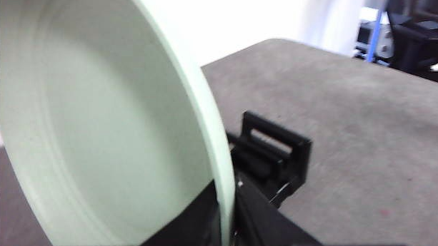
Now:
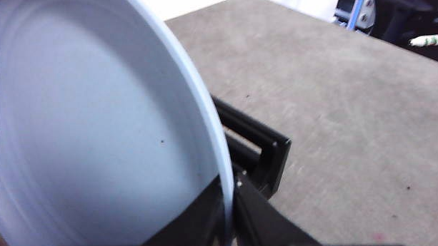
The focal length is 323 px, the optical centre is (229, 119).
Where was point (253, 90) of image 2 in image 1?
[283, 112]
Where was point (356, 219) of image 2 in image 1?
[367, 200]
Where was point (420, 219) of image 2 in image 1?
[418, 200]
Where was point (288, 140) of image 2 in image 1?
[310, 140]
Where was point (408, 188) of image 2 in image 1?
[409, 179]
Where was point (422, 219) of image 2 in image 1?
[420, 200]
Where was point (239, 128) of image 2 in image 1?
[273, 133]
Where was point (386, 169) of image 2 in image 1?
[392, 166]
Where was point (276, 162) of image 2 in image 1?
[303, 158]
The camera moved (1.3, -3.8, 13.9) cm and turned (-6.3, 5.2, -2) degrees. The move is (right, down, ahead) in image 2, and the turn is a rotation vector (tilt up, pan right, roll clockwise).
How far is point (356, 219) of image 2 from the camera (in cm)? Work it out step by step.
In image 1: (367, 200)
Lens distortion: small
Without the rotation = (367, 200) rotated by (6.3, -5.2, 2) degrees = (329, 165)
Disparity in y = 165 - 219 = -54 px
Pixels from centre = 165 - 119 = 46 px
Depth = (focal length * move down - pixels from centre * move ahead) / disparity = (323 * (-3.8) - 46 * 13.9) / (-54) = (-1227.4 - 639.4) / (-54) = -1866.8 / (-54) = 34.6 cm
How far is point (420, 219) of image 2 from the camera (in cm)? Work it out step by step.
In image 1: (418, 200)
Lens distortion: small
Without the rotation = (418, 200) rotated by (6.3, -5.2, 2) degrees = (375, 166)
Disparity in y = 166 - 219 = -53 px
Pixels from centre = 166 - 119 = 47 px
Depth = (focal length * move down - pixels from centre * move ahead) / disparity = (323 * (-3.8) - 47 * 13.9) / (-53) = (-1227.4 - 653.3) / (-53) = -1880.7 / (-53) = 35.5 cm
